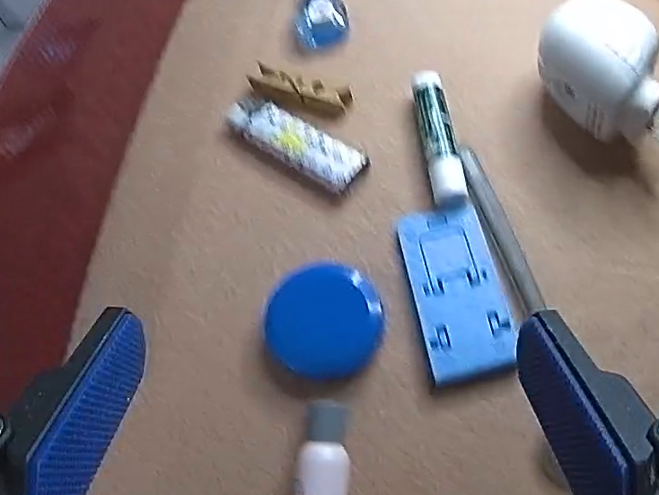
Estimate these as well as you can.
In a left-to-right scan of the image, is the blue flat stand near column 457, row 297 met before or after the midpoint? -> after
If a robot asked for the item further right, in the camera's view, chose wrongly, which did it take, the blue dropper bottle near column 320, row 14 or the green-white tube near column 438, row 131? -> the blue dropper bottle
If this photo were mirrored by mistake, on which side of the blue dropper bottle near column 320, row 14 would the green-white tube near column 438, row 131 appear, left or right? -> left
